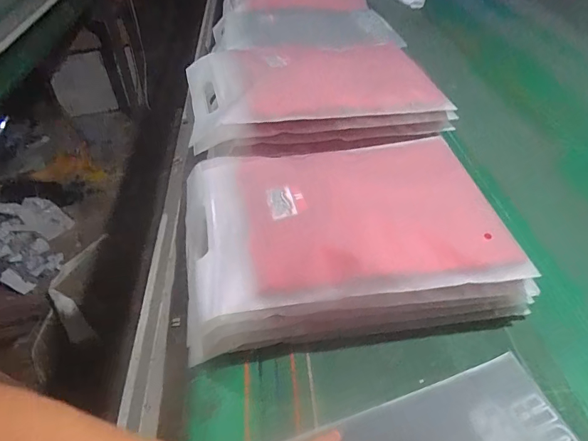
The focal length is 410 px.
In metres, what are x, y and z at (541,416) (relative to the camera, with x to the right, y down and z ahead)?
(0.215, 0.170, 0.359)

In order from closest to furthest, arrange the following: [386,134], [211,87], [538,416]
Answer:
[538,416]
[386,134]
[211,87]

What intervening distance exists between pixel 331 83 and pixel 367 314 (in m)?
0.339

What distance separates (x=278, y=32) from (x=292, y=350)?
2.364 ft

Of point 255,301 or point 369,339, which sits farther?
point 369,339

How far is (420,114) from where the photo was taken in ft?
1.907

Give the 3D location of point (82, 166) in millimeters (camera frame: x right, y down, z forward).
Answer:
(-996, -257, 1949)

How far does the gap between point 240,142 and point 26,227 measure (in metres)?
1.485

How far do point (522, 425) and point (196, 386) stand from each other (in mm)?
296

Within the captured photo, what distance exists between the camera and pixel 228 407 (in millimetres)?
388

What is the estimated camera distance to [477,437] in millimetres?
350

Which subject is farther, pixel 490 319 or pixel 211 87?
pixel 211 87

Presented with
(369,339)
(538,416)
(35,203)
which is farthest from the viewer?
(35,203)

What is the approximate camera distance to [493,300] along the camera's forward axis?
0.429 meters

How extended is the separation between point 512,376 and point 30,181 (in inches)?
82.91

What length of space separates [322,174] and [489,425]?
30.5 centimetres

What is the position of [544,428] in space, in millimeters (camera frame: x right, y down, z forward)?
(213, 177, 351)

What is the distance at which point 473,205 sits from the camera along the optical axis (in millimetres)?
462

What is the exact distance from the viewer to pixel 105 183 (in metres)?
2.019

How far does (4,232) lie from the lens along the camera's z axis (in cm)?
156.4

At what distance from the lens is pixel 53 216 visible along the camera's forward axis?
5.729 feet

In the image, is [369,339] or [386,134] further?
[386,134]

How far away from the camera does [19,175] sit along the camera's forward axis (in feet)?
6.306
